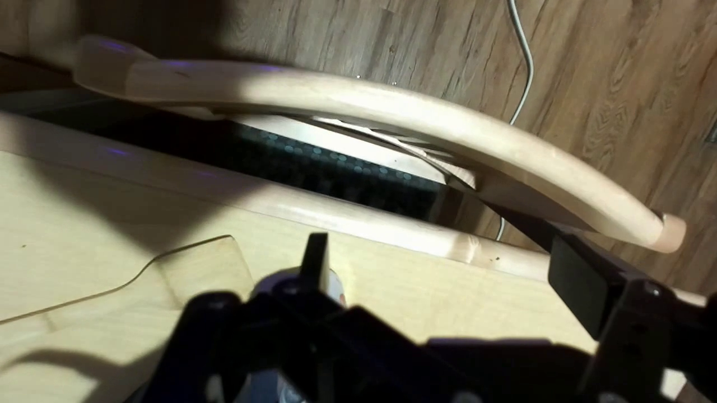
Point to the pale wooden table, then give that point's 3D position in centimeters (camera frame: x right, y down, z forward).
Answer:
[426, 296], at (7.0, 10.2, 44.3)

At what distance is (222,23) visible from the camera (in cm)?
103.7

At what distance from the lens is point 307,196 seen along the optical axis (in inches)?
15.83

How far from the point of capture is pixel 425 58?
1.14 metres

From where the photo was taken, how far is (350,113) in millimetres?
269

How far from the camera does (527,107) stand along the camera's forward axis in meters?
1.22

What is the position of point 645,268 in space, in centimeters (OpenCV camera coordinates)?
(103.6, 24.4, 150.4)

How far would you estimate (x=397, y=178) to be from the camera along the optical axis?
2.451ft

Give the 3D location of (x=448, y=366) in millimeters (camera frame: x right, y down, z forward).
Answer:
(16, 31, 77)

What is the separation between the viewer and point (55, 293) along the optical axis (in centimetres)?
38.4

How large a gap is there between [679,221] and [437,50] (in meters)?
0.90

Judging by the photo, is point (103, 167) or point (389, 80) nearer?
point (103, 167)

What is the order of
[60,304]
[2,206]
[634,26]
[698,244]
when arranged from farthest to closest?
[698,244] > [634,26] > [60,304] > [2,206]

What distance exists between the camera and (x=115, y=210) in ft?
1.21

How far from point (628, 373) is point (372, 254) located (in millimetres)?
345

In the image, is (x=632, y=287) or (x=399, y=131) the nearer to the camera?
(x=632, y=287)

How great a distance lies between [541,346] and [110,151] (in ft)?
1.24

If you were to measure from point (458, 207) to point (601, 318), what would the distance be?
46.04 inches
